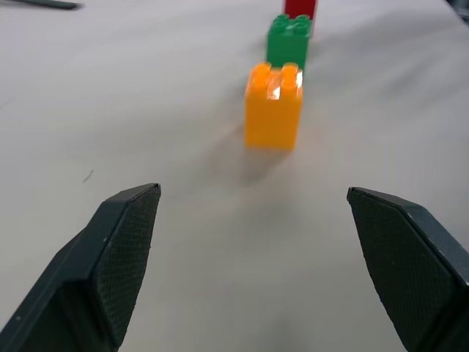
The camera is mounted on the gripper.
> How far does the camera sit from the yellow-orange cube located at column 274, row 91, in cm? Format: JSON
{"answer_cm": 17.4}
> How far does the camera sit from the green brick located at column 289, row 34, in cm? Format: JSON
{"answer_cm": 22.8}
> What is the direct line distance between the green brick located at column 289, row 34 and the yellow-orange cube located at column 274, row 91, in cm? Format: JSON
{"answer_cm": 8.4}
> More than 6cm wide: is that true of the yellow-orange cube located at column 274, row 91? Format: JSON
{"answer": false}
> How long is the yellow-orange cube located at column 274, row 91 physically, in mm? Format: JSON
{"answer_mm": 53}
